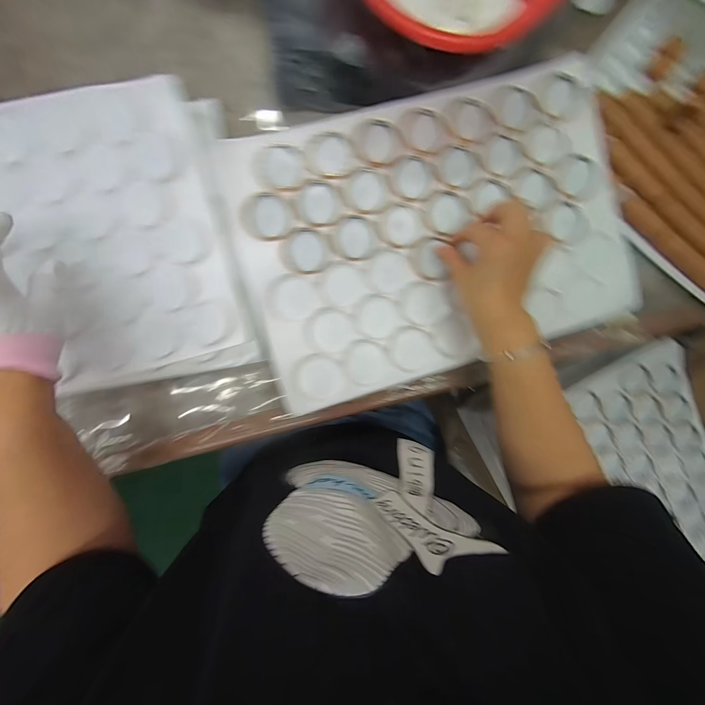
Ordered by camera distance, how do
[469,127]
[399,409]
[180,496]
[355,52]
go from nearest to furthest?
1. [355,52]
2. [469,127]
3. [399,409]
4. [180,496]

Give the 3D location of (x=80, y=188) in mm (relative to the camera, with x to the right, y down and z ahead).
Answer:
(-289, -174, 330)

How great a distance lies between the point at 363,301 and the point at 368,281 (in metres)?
0.024

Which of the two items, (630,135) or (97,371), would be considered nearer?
(97,371)

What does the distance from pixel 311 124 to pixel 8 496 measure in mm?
450

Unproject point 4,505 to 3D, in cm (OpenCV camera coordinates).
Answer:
(-28.6, 12.6, 25.5)

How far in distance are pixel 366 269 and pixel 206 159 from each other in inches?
8.37

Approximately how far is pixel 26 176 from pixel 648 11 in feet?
2.472

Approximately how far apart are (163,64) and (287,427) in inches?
17.60

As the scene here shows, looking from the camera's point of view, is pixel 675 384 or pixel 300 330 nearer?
pixel 300 330

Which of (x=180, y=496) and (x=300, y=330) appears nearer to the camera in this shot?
(x=300, y=330)

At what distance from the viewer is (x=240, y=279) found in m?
0.350

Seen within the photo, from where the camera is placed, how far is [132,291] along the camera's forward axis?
1.118 ft

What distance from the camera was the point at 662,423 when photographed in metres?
0.523

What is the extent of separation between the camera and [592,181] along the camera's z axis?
37.9 cm

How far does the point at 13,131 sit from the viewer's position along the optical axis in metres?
0.313

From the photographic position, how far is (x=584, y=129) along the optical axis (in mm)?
372

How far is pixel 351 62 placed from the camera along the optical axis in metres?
0.329

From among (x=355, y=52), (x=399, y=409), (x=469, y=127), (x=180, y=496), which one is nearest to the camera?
(x=355, y=52)

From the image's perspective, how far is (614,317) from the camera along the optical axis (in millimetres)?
389

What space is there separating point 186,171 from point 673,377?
0.784 meters

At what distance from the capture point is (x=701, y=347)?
2.907 ft

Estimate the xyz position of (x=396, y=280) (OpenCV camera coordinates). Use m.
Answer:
(0.052, -0.084, 0.361)
